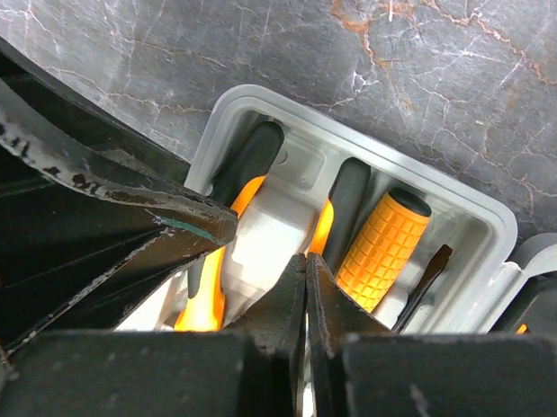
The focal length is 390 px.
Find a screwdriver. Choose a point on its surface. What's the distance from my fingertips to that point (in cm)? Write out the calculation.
Where the fingertips would meet: pixel (307, 261), depth ≈ 14.9 cm
Screwdriver: pixel (390, 234), depth ≈ 14.4 cm
Ahead = object depth − fingertip depth = 14.4 − 14.9 = -0.5 cm
Right of the fingertips ≈ 3.1 cm
Down from the fingertips ≈ -1.1 cm
Straight-line distance = √(ahead² + right² + down²) = √((-0.5)² + 3.1² + (-1.1)²) = 3.3 cm
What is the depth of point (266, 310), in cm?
9.0
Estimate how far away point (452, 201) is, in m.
0.138
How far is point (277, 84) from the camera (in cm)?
15.7
